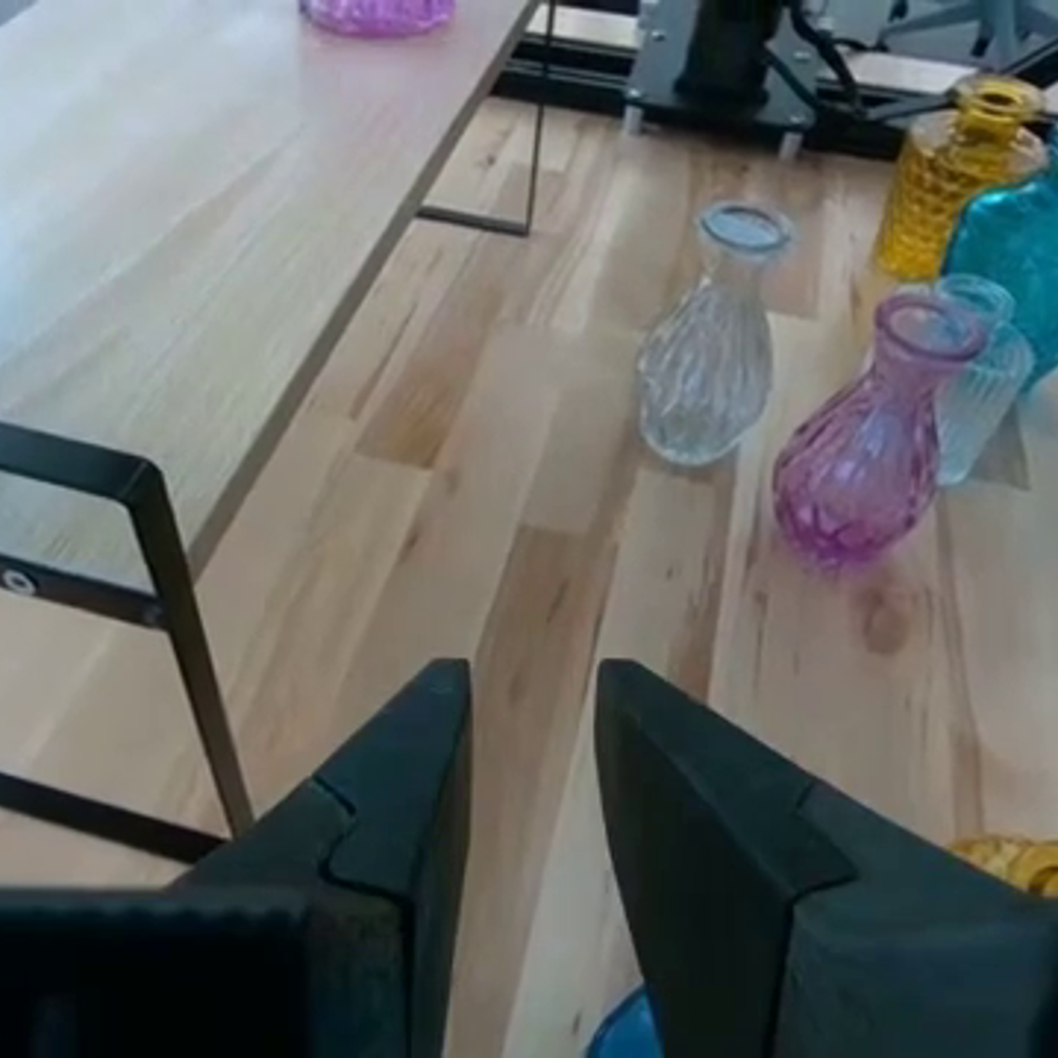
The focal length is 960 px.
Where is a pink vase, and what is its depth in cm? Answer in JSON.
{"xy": [853, 471], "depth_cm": 36.6}
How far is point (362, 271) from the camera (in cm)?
28.1
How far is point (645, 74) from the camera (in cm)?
65.9
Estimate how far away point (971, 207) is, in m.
0.433
